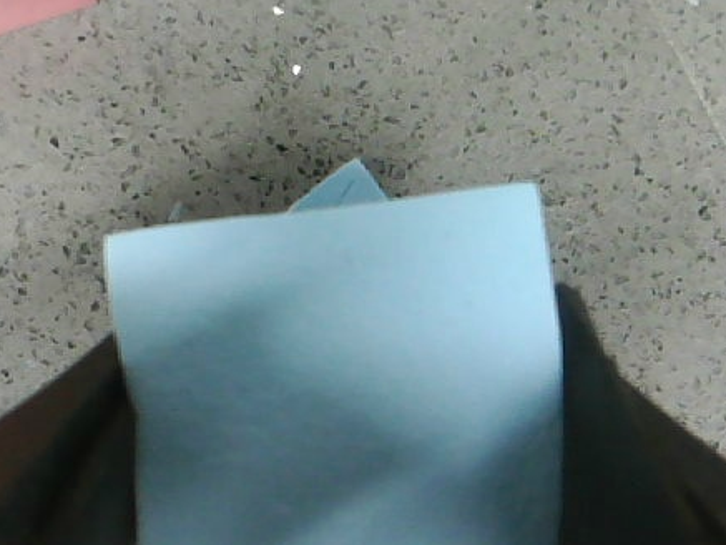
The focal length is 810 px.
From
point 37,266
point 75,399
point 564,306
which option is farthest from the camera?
point 37,266

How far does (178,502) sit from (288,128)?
0.141m

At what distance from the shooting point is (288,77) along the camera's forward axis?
0.228 meters

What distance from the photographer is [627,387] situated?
3.86 inches

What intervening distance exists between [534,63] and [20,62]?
0.474 feet

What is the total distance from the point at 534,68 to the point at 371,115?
51 mm

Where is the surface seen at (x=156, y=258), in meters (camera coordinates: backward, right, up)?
(-0.102, -0.026, 0.002)

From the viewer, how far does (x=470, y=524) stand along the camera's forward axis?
108 millimetres

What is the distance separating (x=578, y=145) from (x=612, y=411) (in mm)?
155

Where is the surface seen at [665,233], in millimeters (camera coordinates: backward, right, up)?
(-238, 88, 11)

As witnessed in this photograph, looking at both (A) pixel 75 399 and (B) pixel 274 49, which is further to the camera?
(B) pixel 274 49

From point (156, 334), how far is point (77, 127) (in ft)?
0.453

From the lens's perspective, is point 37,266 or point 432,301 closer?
point 432,301

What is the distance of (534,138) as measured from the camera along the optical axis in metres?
0.235

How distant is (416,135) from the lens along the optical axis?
0.231 m

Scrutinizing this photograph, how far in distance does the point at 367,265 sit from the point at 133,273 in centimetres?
2.9

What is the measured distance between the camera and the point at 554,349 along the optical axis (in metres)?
0.108

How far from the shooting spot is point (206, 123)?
22.5 centimetres

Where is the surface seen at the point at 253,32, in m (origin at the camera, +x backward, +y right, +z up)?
(-0.227, -0.031, 0.068)

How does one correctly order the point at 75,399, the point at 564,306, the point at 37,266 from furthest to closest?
the point at 37,266 → the point at 564,306 → the point at 75,399

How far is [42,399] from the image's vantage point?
0.303ft

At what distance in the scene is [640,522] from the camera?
88mm

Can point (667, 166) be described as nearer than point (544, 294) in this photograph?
No
